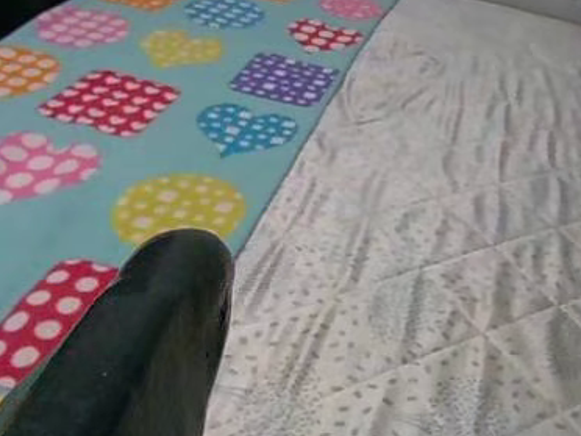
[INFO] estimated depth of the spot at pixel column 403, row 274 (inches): 24
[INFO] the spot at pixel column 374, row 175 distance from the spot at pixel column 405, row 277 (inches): 7
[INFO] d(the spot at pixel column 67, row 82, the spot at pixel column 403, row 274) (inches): 21
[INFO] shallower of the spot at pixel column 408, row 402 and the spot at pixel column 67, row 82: spot at pixel column 408, row 402
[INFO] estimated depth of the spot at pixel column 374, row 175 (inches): 30
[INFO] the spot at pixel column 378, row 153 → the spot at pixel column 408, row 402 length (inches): 15
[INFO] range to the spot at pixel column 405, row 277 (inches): 24
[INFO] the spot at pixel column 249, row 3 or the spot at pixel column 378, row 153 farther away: spot at pixel column 249, row 3
